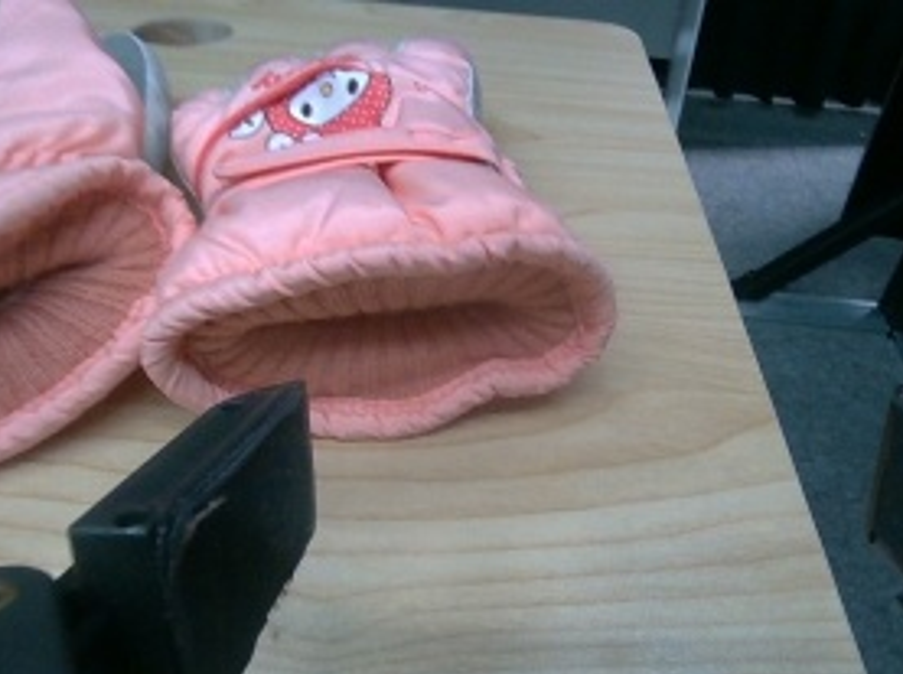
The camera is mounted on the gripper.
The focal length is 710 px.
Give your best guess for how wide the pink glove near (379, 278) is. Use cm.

About 7.9 cm

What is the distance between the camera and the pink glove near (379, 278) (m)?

About 0.137 m

